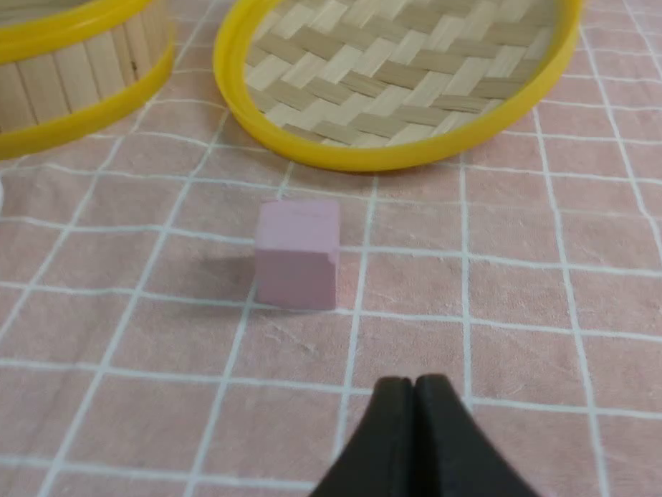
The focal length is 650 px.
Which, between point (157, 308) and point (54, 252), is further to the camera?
point (54, 252)

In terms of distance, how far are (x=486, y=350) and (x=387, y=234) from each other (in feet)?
0.271

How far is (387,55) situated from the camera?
42.4 centimetres

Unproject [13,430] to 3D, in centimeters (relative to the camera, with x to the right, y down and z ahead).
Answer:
(-11.5, 6.6, 24.6)

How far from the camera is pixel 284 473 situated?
231 mm

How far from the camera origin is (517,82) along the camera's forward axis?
1.176ft

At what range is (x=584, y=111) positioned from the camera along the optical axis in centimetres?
41.1

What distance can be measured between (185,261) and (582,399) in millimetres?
186

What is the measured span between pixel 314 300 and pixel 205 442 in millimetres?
74

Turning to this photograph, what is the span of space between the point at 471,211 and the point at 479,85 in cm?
8.4

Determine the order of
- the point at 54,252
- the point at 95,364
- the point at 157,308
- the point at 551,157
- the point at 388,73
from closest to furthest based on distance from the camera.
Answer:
the point at 95,364, the point at 157,308, the point at 54,252, the point at 551,157, the point at 388,73

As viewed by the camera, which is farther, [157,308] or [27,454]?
[157,308]

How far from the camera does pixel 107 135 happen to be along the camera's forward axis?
390 mm

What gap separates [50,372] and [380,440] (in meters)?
0.212

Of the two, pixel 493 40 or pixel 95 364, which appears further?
pixel 493 40

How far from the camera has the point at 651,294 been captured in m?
0.293

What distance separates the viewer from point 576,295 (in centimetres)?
29.3

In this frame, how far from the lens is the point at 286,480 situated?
0.229m

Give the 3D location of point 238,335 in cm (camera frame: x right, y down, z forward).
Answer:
(-3.9, 3.7, 27.9)

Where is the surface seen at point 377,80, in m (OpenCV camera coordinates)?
(0.029, -0.105, 0.409)

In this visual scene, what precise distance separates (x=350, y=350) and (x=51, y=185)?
189mm

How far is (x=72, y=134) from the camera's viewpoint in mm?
384

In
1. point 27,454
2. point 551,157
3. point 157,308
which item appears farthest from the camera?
point 551,157
